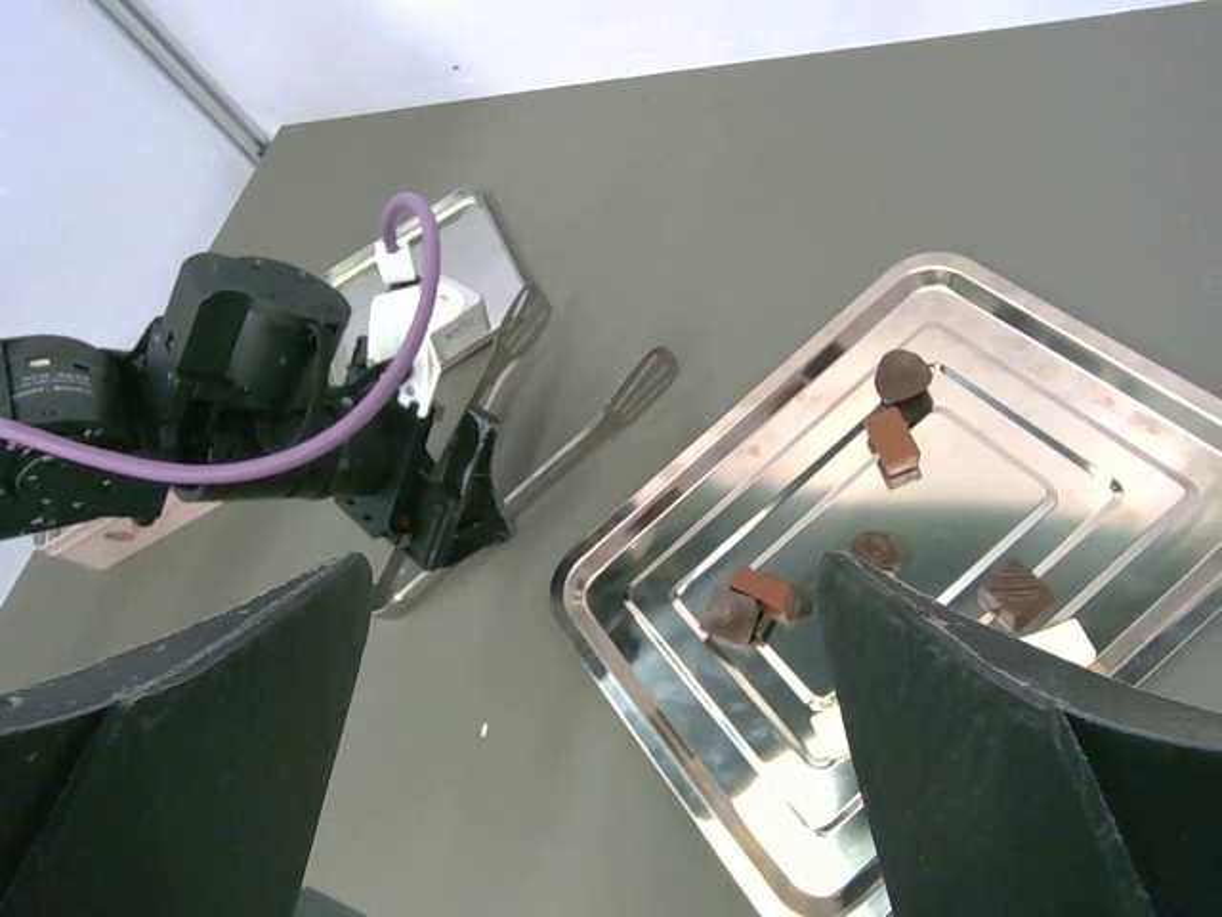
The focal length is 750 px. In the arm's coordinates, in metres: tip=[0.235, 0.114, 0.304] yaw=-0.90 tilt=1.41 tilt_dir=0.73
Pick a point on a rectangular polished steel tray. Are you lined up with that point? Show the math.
Rectangular polished steel tray: at (1072, 459)
Spot straight below the gripper: (799, 769)
Offset right in the picture ≈ 0.167 m
Offset up in the picture ≈ 0.149 m
Picture right, in the arm's axes = (cos(yaw), sin(yaw)) = (cos(-0.90), sin(-0.90)) = (0.622, -0.783)
Picture up, in the arm's axes = (-sin(yaw), cos(yaw)) = (0.783, 0.622)
Move = offset right × picture right + offset up × picture up = 0.167 × (0.622, -0.783) + 0.149 × (0.783, 0.622) = (0.221, -0.038) m
New position = tip + move = (0.235, 0.114) + (0.221, -0.038) = (0.456, 0.076) m
Distance to move = √(0.221² + (-0.038)²) = 0.224 m
Lined up (within 0.02 m)? 0.224 ≥ 0.02, so no
